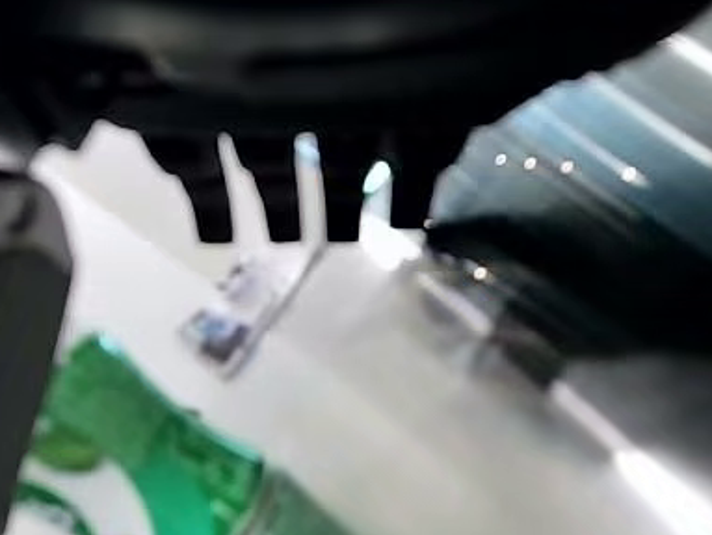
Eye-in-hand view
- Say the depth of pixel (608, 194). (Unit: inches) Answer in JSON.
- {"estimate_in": 7.4}
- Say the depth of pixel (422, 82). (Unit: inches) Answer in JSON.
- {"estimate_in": 2.5}
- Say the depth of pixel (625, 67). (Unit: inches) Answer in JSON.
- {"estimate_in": 6.4}
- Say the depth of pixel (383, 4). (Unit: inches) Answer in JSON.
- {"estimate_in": 2.2}
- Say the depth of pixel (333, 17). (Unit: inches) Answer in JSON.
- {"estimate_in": 2.2}
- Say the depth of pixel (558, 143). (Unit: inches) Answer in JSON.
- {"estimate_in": 7.6}
